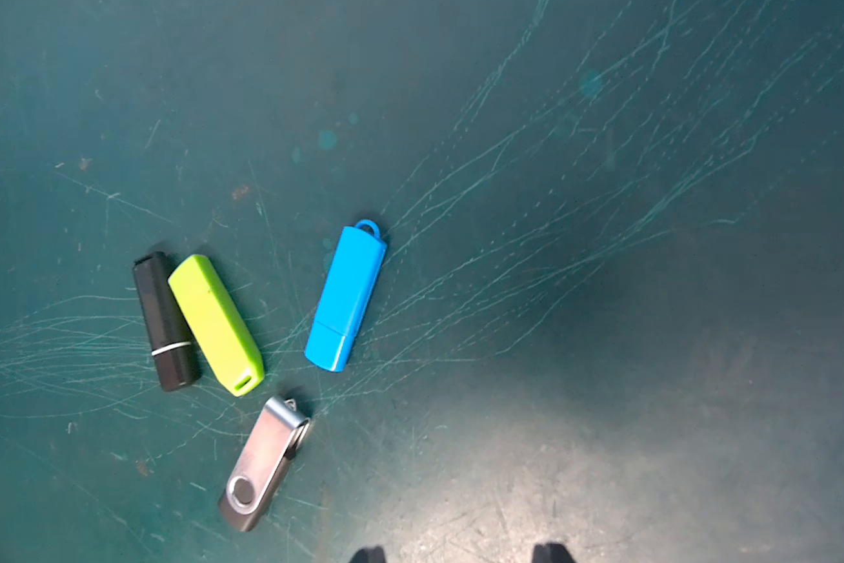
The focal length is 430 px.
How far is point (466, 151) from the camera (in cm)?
15.7
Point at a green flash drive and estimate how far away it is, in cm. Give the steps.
Pixel: (198, 288)
Edges: (183, 260), (251, 389)
Apparent size = √((251 - 183)² + (389 - 260)²) = 146 px
Real size ≈ 6.0 cm
Distance = focal length · real size / apparent size = 430 · 6.0 / 146 = 17.7 cm
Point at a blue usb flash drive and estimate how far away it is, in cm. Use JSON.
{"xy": [361, 248], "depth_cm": 16.3}
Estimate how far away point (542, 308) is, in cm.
15.2
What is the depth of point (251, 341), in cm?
18.8
